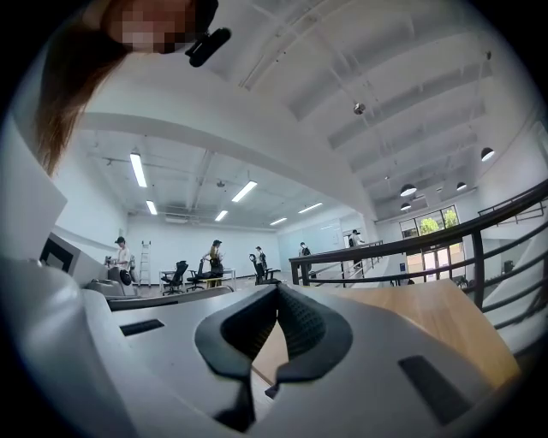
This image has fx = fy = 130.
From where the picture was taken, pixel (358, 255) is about 0.869 metres away.
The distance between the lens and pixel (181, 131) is 0.892 metres.
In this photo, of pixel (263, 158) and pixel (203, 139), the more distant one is pixel (263, 158).
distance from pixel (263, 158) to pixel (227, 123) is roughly 0.571 metres
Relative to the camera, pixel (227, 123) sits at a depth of 1.163 metres.
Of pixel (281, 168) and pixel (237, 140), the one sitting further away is pixel (281, 168).
